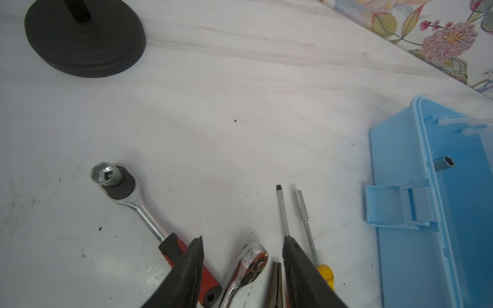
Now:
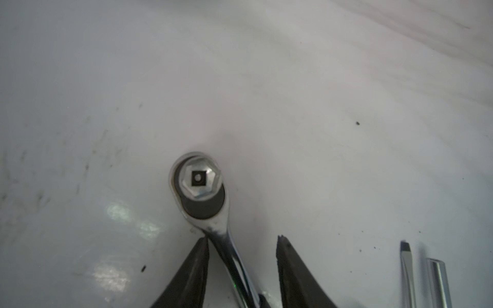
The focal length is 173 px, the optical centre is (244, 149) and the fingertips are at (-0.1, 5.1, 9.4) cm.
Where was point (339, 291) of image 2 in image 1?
[232, 223]
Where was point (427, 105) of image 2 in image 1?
[286, 99]
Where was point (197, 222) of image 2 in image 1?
[118, 201]
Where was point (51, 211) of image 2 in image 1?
[41, 207]
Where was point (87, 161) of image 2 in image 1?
[59, 176]
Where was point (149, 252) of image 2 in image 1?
[103, 219]
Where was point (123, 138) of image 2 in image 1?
[80, 160]
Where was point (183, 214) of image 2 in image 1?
[110, 198]
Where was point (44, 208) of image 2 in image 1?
[37, 206]
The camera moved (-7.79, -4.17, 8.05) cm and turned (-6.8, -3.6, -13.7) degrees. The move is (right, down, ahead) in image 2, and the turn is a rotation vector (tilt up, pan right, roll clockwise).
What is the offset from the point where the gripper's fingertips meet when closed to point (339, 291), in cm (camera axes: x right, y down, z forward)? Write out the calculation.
Same point in image 1: (232, 223)
Lens distortion: small
Corrected for the turn = (232, 223) rotated by (6.8, 3.6, 13.7) degrees = (229, 196)
Disparity in x = 229 - 339 = -110 px
Pixels from centre = 229 - 244 = -15 px
Depth = (focal length × move right - pixels from centre × move ahead) / disparity = (173 × (-7.79) - (-15) × 8.05) / (-110) = (-1347.67 - (-120.75)) / (-110) = -1226.92 / (-110) = 11.2 cm
Right of the camera ≈ 6.2 cm
Down from the camera ≈ 8.6 cm
From the fingertips = (right, down, depth) - fingertips = (6.2, 8.6, 11.2) - (-0.1, 5.1, 9.4) = (6.3, 3.5, 1.8) cm
Would closing now pinch that exact spot? no
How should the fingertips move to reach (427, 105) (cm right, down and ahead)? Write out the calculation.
Same point in image 1: (286, 99)
Lens distortion: small
Corrected for the turn = (286, 99) rotated by (6.8, 3.6, 13.7) degrees = (313, 88)
Disparity in x = 313 - 427 = -114 px
Pixels from centre = 313 - 244 = 69 px
Depth = (focal length × move right - pixels from centre × move ahead) / disparity = (173 × (-7.79) - 69 × 8.05) / (-114) = (-1347.67 - 555.45) / (-114) = -1903.12 / (-114) = 16.7 cm
Right of the camera ≈ 17.8 cm
Down from the camera ≈ -4.0 cm
From the fingertips = (right, down, depth) - fingertips = (17.8, -4.0, 16.7) - (-0.1, 5.1, 9.4) = (17.9, -9.1, 7.3) cm
Would closing now pinch that exact spot? no
